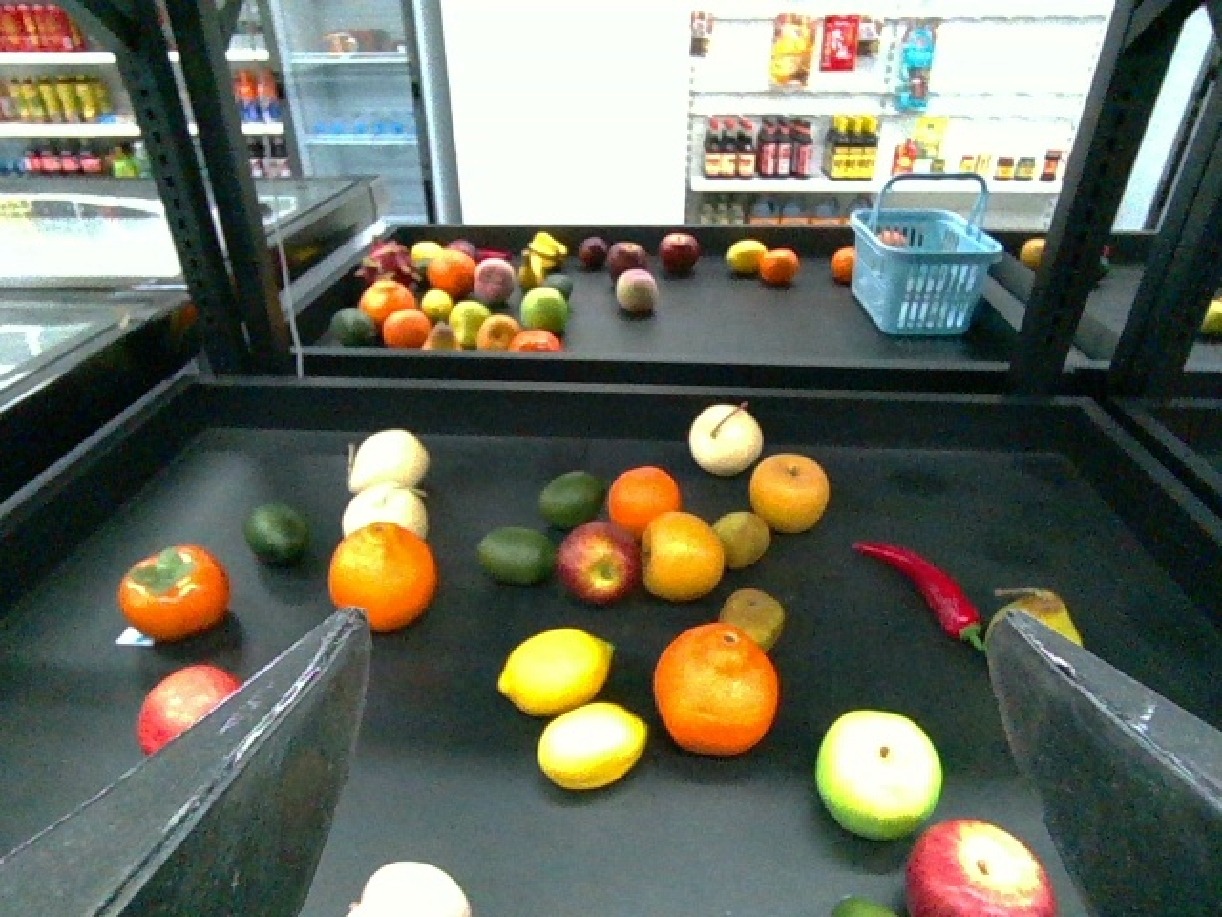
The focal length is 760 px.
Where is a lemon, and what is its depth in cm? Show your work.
Location: (592, 746)
Opposite edges: (539, 746), (644, 746)
Apparent span = 644 - 539 = 105 px
Actual span ≈ 8.0 cm
Distance = focal length × actual span / apparent span = 760 × 8.0 / 105 = 57.9 cm
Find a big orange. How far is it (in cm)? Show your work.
Location: (715, 679)
Opposite edges: (716, 623), (716, 753)
Apparent span = 753 - 623 = 130 px
Actual span ≈ 9.8 cm
Distance = focal length × actual span / apparent span = 760 × 9.8 / 130 = 57.3 cm
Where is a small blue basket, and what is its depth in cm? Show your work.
Location: (919, 287)
Opposite edges: (857, 256), (1002, 252)
Apparent span = √((1002 - 857)² + (256 - 252)²) = 145 px
Actual span ≈ 30.4 cm
Distance = focal length × actual span / apparent span = 760 × 30.4 / 145 = 159.3 cm
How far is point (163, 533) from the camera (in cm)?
86.3
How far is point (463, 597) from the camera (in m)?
0.772
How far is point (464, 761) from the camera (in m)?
0.599
